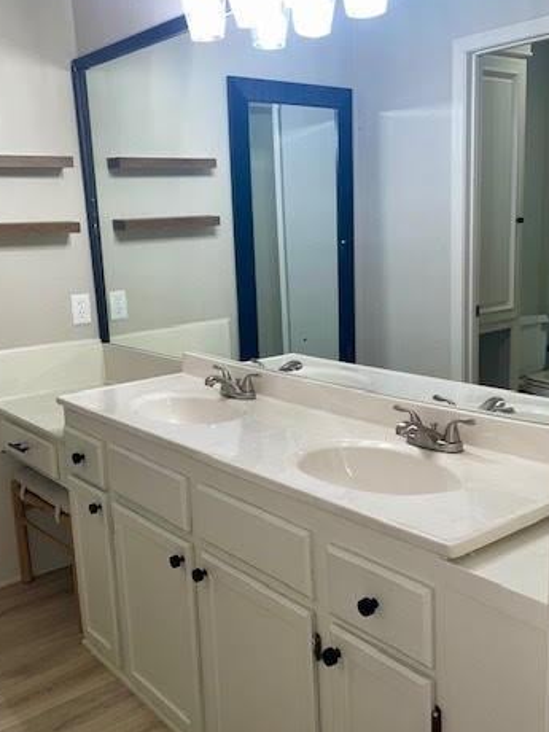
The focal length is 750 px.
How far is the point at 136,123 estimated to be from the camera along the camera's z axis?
274 centimetres

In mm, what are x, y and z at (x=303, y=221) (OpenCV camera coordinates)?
(83, -418, 2187)

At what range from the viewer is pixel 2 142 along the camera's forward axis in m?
2.72

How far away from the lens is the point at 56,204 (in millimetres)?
2863

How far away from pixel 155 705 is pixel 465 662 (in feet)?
4.05

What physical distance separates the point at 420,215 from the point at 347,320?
1.24ft

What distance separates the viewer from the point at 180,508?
1.79m

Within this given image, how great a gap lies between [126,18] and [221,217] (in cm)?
77

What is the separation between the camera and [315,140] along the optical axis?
208 centimetres

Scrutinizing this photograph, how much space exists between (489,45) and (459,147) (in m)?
0.21

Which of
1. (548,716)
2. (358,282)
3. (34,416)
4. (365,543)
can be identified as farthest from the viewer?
(34,416)

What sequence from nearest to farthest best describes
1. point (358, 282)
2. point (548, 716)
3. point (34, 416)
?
point (548, 716)
point (358, 282)
point (34, 416)

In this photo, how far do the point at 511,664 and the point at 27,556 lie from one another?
2313 mm

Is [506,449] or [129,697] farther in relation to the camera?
[129,697]

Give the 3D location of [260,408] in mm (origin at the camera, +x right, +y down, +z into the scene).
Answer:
(-41, 121, 2134)

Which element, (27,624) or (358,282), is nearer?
(358,282)

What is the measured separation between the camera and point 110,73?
9.09ft

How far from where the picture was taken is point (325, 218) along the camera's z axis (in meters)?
2.10

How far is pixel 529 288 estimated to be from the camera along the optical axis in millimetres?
1618

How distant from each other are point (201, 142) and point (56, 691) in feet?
6.00

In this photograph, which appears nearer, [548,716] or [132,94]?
[548,716]

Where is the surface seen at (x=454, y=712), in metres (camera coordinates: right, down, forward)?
(0.29, 0.56, 1.21)

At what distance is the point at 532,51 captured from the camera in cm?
154
